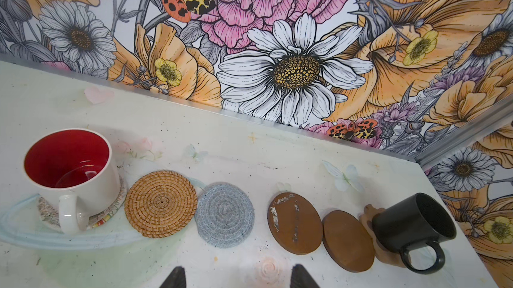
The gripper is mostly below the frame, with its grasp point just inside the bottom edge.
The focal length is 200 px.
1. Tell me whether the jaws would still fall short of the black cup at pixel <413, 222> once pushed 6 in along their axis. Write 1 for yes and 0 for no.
1
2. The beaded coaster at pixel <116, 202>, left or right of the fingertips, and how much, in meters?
Left 0.181 m.
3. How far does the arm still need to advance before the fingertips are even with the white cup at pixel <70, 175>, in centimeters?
19.4 cm.
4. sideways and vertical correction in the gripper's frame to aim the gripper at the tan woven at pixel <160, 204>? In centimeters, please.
Left 12.2 cm, down 10.7 cm.
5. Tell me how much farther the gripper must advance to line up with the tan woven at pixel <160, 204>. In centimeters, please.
19.8 cm.
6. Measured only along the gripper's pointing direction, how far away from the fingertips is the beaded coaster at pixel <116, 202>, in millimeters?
185 mm.
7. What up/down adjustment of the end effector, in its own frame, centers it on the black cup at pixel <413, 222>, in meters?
Down 0.157 m.
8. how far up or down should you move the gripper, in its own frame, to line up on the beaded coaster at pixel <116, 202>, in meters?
Down 0.093 m.
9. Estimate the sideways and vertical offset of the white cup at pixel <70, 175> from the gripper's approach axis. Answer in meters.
Left 0.243 m, down 0.056 m.
